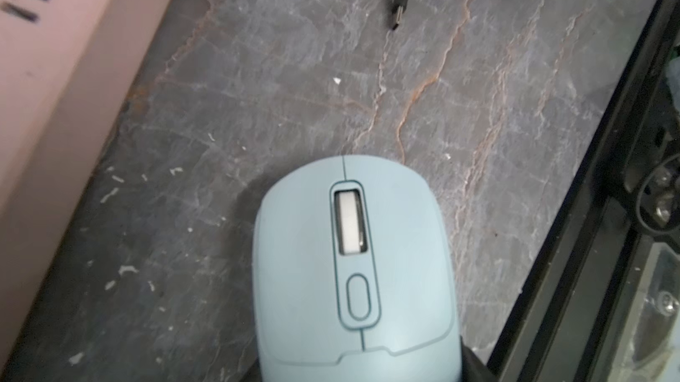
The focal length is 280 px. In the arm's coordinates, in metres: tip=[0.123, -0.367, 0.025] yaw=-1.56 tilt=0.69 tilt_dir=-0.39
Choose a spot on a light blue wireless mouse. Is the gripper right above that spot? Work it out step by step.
Light blue wireless mouse: at (353, 293)
Where the gripper would land: (351, 341)
Error right in the picture ≈ -0.013 m
Error up in the picture ≈ 0.024 m
Picture right, in the arm's axes = (cos(yaw), sin(yaw)) = (cos(-1.56), sin(-1.56)) = (0.011, -1.000)
Picture up, in the arm's axes = (-sin(yaw), cos(yaw)) = (1.000, 0.011)
Move = error right · picture right + error up · picture up = -0.013 · (0.011, -1.000) + 0.024 · (1.000, 0.011) = (0.024, 0.013) m
Goal = tip + move = (0.123, -0.367) + (0.024, 0.013) = (0.147, -0.354) m
Length of the move = √(0.024² + 0.013²) = 0.027 m
Lined up (within 0.02 m)? 0.027 ≥ 0.02, so no
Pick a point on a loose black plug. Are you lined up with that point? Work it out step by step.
Loose black plug: at (400, 7)
Where the gripper would land: (351, 341)
Error right in the picture ≈ 0.024 m
Error up in the picture ≈ 0.143 m
Picture right, in the arm's axes = (cos(yaw), sin(yaw)) = (cos(-1.56), sin(-1.56)) = (0.011, -1.000)
Picture up, in the arm's axes = (-sin(yaw), cos(yaw)) = (1.000, 0.011)
Move = error right · picture right + error up · picture up = 0.024 · (0.011, -1.000) + 0.143 · (1.000, 0.011) = (0.143, -0.022) m
Goal = tip + move = (0.123, -0.367) + (0.143, -0.022) = (0.266, -0.389) m
Length of the move = √(0.143² + (-0.022)²) = 0.145 m
Lined up (within 0.02 m)? 0.145 ≥ 0.02, so no
